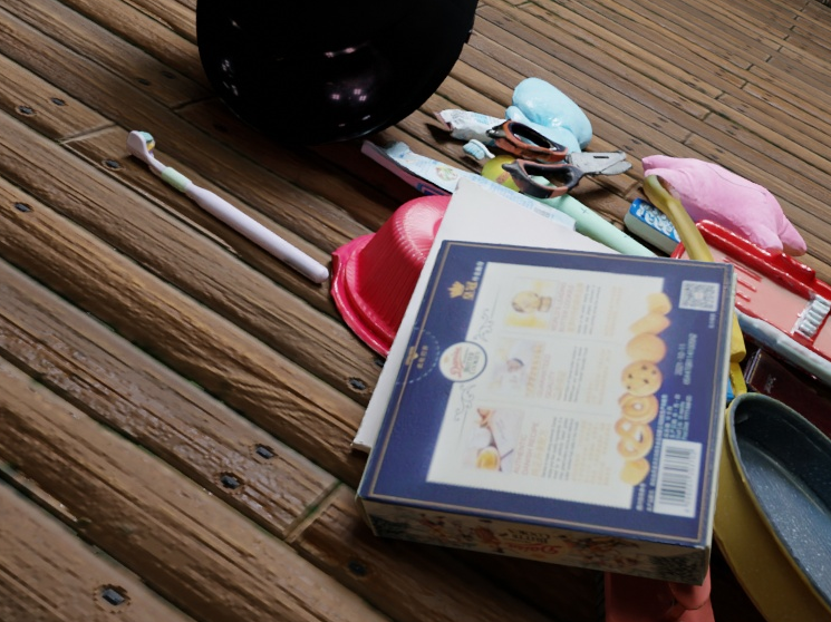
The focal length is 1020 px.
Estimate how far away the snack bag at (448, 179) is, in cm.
88.2
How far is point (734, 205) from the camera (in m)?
1.018
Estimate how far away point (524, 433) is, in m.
0.549
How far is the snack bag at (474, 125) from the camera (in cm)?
103.5
